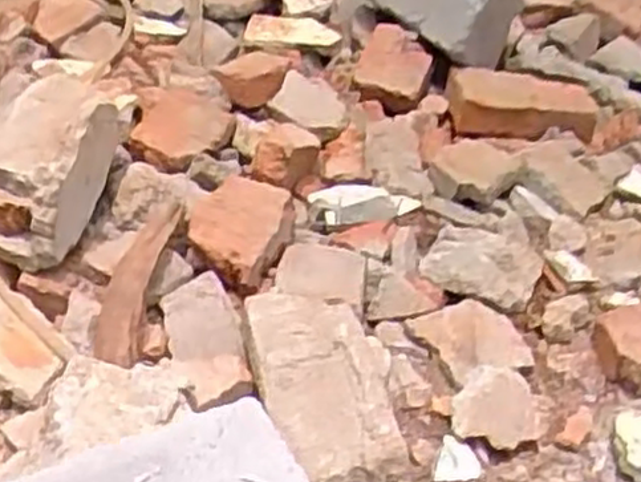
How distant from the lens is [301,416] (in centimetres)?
71.0

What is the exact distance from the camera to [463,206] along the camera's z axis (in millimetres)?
966

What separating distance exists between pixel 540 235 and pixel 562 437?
21.9 centimetres

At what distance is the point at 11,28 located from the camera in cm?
113.8

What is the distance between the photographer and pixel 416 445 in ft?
2.462

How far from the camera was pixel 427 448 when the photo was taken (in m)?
0.751

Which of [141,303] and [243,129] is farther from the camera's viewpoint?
[243,129]

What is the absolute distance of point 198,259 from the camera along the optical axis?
2.910ft

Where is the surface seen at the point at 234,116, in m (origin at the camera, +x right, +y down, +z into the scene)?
(-0.096, -0.138, 1.056)

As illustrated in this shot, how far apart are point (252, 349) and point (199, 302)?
0.304ft

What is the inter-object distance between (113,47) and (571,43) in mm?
543

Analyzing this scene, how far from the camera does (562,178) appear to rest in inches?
38.41

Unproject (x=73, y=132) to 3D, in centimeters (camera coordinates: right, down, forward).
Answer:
(-22.1, -9.8, 84.8)

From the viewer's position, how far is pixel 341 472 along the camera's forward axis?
682 mm

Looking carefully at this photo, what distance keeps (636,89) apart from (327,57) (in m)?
0.351

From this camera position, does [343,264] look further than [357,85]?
No

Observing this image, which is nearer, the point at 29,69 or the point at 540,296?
the point at 540,296

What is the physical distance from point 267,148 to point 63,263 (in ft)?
0.790

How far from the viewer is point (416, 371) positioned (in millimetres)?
812

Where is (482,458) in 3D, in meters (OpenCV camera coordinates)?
(0.128, 0.172, 0.752)

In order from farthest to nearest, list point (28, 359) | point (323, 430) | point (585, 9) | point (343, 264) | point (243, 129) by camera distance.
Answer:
point (585, 9) → point (243, 129) → point (343, 264) → point (28, 359) → point (323, 430)

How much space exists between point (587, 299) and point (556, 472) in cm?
18.5

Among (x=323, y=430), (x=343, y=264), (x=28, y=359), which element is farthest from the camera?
(x=343, y=264)
